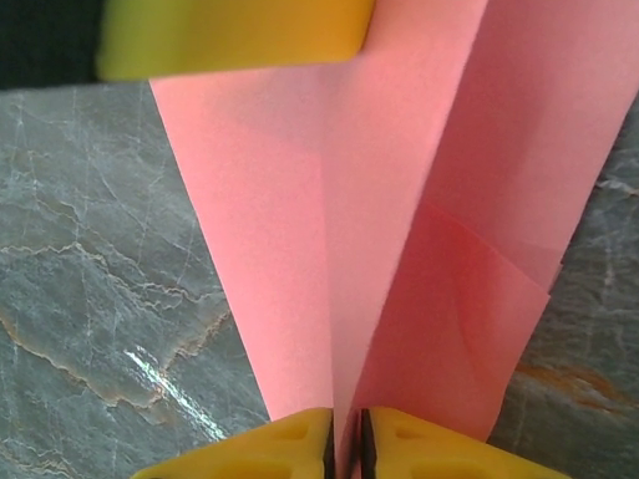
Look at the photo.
Operator: depth check: the spot at pixel column 392, row 281 beyond the spot at pixel column 171, row 118?
Robot: No
Operator: depth check: the spot at pixel column 532, row 200 beyond the paper @ column 273, row 200?
Robot: No
Operator: depth check: the spot at pixel column 477, row 67 beyond the spot at pixel column 99, row 202?
Robot: No
Operator: Work out how far the spot at pixel column 392, row 281 is from the paper @ column 273, row 200. Tell me briefly.
Robot: Approximately 3.0 centimeters.
Operator: Roughly how far is the spot at pixel column 107, row 288 from the spot at pixel column 99, row 202 in the actual scene? Answer in a sentence.
Robot: I get 2.2 centimeters.
